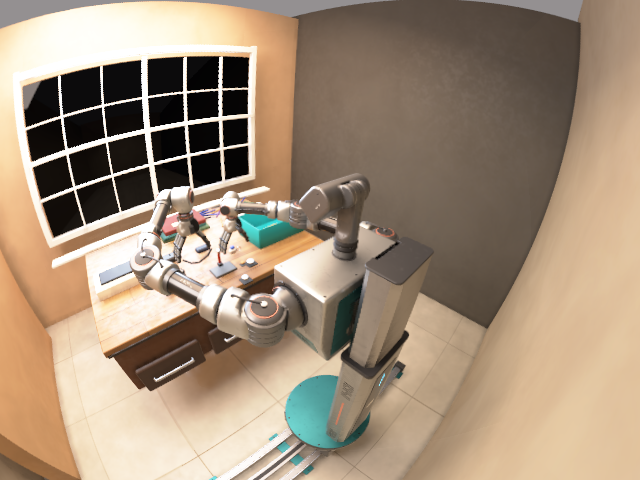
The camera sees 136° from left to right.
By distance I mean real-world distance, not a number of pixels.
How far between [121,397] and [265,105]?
2.77 m

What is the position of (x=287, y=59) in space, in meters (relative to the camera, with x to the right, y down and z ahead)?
(-0.336, -1.864, 2.333)

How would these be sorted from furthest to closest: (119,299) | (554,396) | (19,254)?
1. (19,254)
2. (119,299)
3. (554,396)

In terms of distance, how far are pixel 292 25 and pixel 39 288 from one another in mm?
3434

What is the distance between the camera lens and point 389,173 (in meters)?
2.19

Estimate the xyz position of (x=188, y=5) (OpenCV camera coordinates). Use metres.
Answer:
(-1.059, -1.889, 1.392)

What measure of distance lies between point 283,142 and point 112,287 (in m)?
2.27

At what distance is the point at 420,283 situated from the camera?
0.65 metres

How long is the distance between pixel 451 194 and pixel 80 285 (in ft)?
10.46

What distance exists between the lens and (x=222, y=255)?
1.46 metres

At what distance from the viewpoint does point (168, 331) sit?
102.2 cm

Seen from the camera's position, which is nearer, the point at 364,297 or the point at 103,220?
the point at 364,297

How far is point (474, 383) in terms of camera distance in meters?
1.15

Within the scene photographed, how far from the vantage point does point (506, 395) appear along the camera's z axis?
1.881 ft

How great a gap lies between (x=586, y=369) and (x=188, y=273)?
1.54 m

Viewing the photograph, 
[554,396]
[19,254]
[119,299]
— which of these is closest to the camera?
[554,396]

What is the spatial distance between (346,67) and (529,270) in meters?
2.16

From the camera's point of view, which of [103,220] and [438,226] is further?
[438,226]

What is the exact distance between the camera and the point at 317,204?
59.7 centimetres

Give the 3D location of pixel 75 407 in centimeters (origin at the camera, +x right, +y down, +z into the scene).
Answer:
(-163.6, 112.1, 100.5)

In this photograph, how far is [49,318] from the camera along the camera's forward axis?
1.45 m

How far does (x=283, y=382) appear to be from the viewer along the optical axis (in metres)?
1.54

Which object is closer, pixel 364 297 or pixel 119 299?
pixel 364 297
